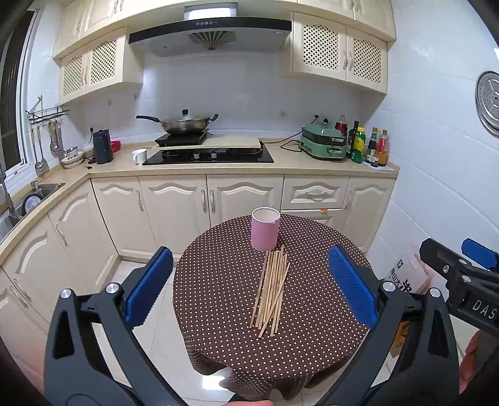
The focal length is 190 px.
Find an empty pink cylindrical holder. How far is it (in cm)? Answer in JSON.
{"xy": [265, 229], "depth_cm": 53.3}
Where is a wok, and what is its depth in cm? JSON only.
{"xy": [184, 123], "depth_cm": 103.5}
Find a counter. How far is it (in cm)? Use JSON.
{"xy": [280, 167], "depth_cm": 99.1}
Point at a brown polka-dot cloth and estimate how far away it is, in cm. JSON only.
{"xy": [224, 299], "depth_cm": 41.1}
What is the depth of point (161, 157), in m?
1.111
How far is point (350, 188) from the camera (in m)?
1.070
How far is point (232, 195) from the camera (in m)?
1.051
